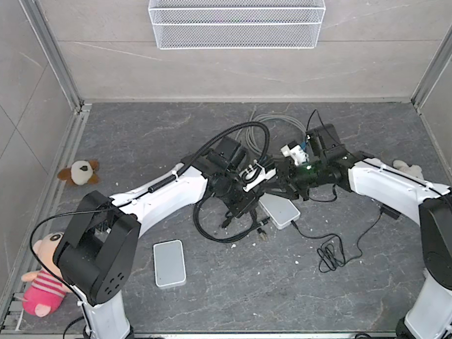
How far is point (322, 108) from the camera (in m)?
1.221
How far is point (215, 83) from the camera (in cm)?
121.2
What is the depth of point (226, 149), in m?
0.725
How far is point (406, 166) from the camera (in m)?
1.033
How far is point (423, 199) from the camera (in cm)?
52.5
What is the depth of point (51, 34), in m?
1.065
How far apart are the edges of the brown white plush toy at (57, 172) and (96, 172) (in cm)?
10.2
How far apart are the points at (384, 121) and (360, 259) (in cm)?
49.4
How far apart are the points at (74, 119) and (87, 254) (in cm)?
86.8
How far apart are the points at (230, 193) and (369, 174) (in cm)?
28.2
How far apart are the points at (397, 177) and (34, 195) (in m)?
0.970
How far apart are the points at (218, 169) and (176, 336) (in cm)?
40.4
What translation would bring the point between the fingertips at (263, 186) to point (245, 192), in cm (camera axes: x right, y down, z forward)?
-4.7, -0.2, -9.1
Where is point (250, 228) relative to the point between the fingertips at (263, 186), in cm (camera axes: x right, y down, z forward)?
-2.9, 11.5, 4.3
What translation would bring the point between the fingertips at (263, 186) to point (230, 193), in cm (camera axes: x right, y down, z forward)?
-8.0, -0.4, -12.4
